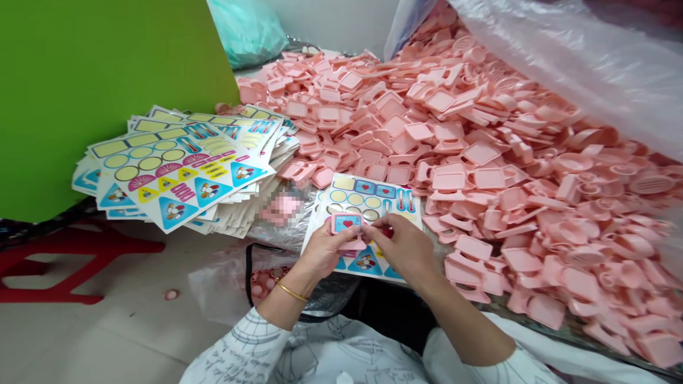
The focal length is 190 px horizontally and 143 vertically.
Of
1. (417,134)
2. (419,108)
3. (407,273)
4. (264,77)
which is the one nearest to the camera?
(407,273)

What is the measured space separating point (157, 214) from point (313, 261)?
259 millimetres

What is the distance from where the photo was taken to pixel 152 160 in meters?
0.29

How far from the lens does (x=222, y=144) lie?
0.34 meters

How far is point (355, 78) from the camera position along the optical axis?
52.3cm

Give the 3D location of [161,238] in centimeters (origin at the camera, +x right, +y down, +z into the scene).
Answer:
(-97.0, 33.4, 90.4)

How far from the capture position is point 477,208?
1.346 feet

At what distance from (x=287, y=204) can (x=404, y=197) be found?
26.8cm

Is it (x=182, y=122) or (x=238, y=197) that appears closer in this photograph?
(x=238, y=197)

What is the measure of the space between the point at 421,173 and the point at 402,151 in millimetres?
82

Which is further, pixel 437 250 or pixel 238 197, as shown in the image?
pixel 437 250

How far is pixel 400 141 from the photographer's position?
453 mm

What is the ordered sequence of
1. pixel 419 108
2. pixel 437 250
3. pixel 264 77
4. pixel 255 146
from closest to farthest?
pixel 255 146 < pixel 437 250 < pixel 419 108 < pixel 264 77

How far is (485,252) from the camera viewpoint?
0.37 meters

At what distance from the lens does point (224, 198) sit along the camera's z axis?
10.81 inches

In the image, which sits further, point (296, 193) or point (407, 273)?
point (296, 193)

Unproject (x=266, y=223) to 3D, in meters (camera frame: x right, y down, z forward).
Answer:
(-0.151, 0.084, 0.362)

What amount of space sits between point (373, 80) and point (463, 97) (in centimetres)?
23.3

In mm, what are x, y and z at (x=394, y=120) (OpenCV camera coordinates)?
(120, -218, 452)

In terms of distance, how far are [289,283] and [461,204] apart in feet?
1.27

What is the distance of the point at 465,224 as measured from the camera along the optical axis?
408 millimetres

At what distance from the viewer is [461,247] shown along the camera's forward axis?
1.237ft

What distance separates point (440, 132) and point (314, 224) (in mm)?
379
